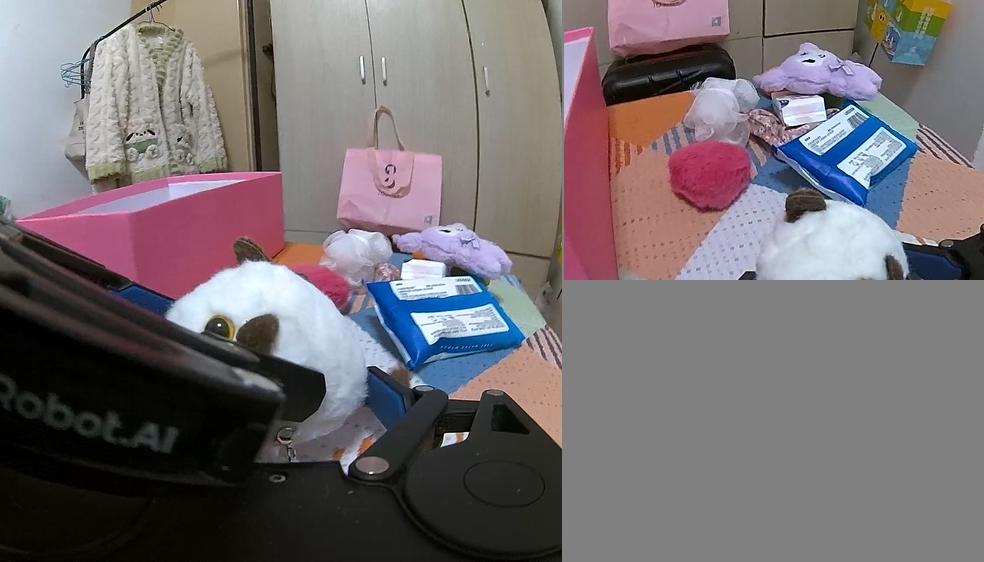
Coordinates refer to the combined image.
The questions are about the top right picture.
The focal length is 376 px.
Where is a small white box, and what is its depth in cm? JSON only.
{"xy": [797, 108], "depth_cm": 33.7}
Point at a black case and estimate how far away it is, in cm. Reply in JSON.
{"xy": [667, 76], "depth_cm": 82.1}
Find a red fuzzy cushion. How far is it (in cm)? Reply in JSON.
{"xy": [710, 174], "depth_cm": 26.2}
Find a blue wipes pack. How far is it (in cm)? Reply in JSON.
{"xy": [848, 149], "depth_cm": 30.2}
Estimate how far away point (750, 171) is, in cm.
29.2
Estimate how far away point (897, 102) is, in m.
1.143
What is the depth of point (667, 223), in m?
0.261
